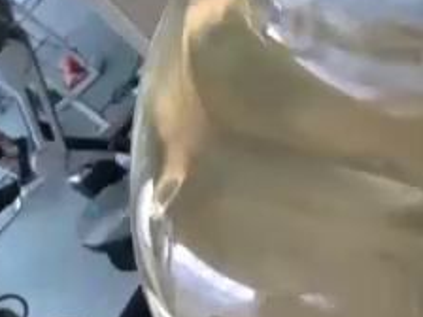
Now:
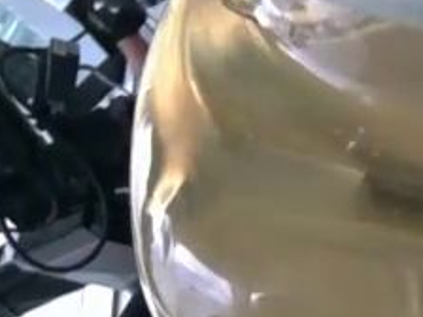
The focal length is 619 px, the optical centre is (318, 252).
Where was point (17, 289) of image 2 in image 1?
out of view
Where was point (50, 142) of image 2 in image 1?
out of view
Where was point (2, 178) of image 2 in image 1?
out of view
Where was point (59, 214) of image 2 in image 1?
out of view
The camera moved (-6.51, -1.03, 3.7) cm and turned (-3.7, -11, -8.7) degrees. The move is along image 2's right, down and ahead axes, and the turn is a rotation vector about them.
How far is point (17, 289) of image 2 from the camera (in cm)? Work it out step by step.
Match in image 1: out of view, so can't triangulate
Estimated depth ≈ 58.8 cm
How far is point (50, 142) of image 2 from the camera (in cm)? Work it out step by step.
Match in image 1: out of view, so can't triangulate
Estimated depth ≈ 52.9 cm
